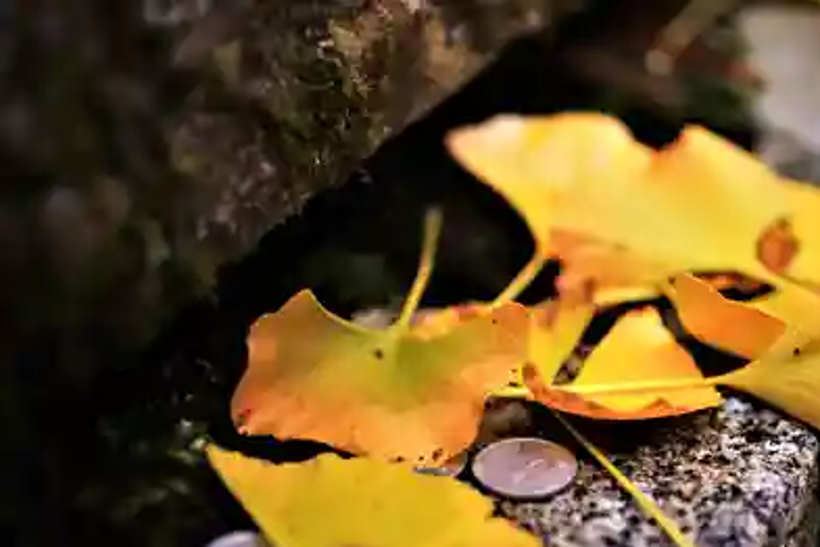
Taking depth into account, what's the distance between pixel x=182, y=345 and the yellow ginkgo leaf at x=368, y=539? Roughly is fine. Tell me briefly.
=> My estimate is 3in.
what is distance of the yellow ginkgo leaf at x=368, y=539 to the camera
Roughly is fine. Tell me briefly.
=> Roughly 13in from the viewpoint.
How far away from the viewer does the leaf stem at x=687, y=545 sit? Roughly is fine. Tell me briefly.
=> The camera is 14in from the leaf stem at x=687, y=545.
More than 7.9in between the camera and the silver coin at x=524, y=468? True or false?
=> true
